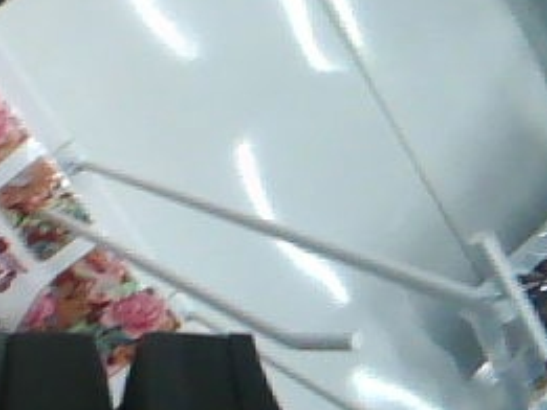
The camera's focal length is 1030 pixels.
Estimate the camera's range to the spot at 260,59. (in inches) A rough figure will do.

I'd estimate 24 in.

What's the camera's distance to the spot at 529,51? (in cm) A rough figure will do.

Roughly 71 cm from the viewpoint.

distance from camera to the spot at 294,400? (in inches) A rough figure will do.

I'd estimate 26 in.

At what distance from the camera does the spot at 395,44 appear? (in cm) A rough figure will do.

I'd estimate 66 cm.

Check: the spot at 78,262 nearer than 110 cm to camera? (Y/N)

Y.

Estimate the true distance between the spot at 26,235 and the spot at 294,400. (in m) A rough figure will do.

Roughly 0.23 m.

